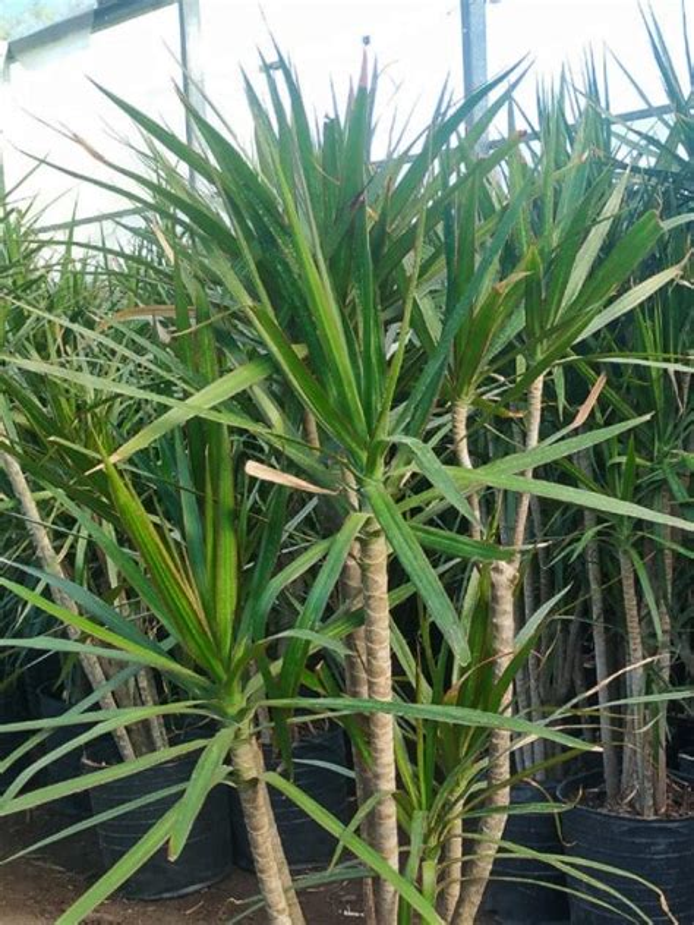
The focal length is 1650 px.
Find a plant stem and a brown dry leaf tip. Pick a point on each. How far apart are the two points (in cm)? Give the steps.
Plant stem: at (601, 645), depth ≈ 369.7 cm
Brown dry leaf tip: at (283, 478), depth ≈ 244.4 cm
Offset in the image plane ≈ 76.7 cm
Depth offset = 369.7 - 244.4 = 125.3 cm
Total distance = √(offset in the image plane² + depth offset²) = √(76.7² + 125.3²) = 146.9 cm
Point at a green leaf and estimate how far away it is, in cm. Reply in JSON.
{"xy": [419, 569], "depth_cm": 236.6}
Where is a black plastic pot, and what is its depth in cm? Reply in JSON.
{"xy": [139, 821], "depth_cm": 421.9}
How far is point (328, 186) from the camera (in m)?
2.65
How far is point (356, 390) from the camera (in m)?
2.49
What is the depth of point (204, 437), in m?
2.68
